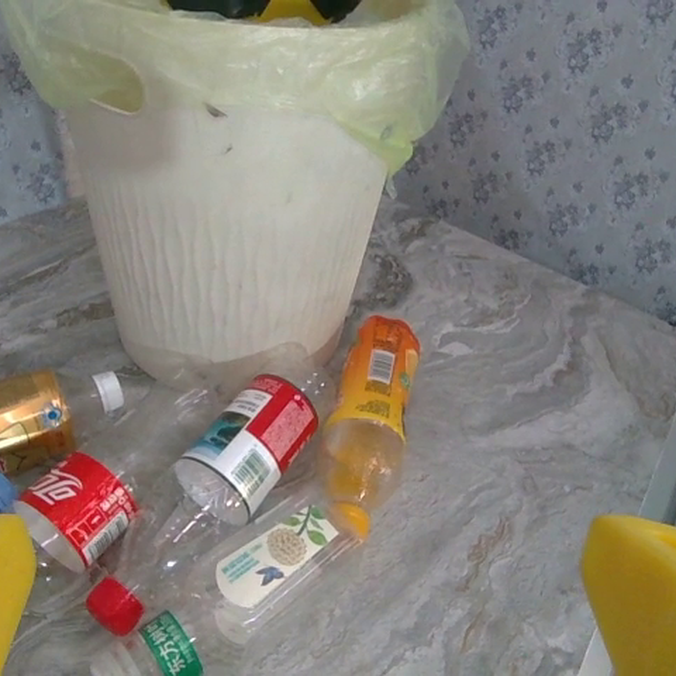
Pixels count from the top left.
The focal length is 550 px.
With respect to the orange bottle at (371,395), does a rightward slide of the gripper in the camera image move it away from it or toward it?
toward it

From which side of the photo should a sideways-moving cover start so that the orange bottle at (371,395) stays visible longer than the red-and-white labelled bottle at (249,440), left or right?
left

